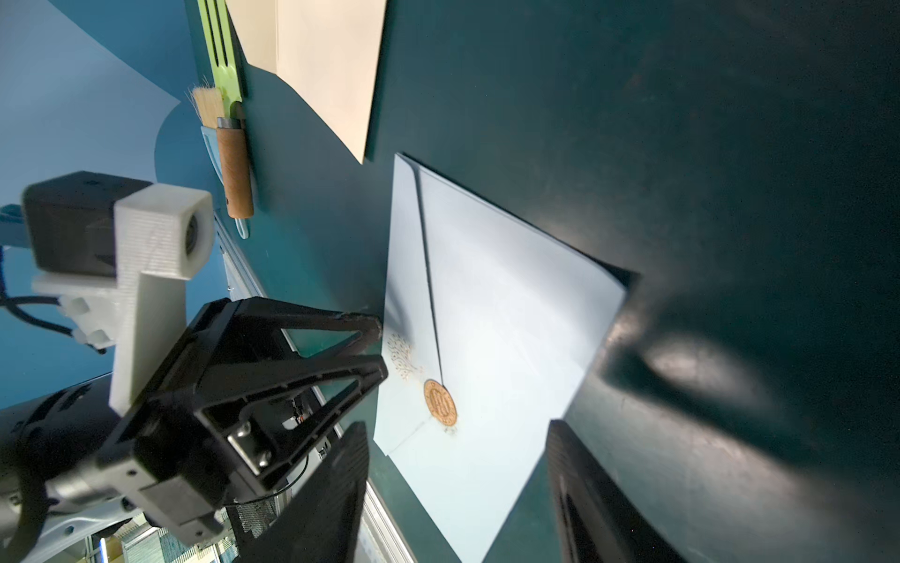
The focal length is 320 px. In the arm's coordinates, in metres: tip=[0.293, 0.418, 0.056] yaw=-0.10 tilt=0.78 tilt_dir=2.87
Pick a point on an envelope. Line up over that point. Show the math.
Envelope: pixel (501, 308)
Where the gripper would land: (530, 373)
Offset right in the picture ≈ -0.015 m
Offset up in the picture ≈ 0.022 m
Picture right, in the arm's axes = (cos(yaw), sin(yaw)) = (cos(-0.10), sin(-0.10)) = (0.995, -0.100)
Picture up, in the arm's axes = (-sin(yaw), cos(yaw)) = (0.100, 0.995)
Move = offset right × picture right + offset up × picture up = -0.015 × (0.995, -0.100) + 0.022 × (0.100, 0.995) = (-0.013, 0.023) m
Goal = tip + move = (0.293, 0.418) + (-0.013, 0.023) = (0.280, 0.441) m
Length of the move = √((-0.013)² + 0.023²) = 0.026 m
Lined up to begin with (within 0.02 m)? 0.026 ≥ 0.02, so no
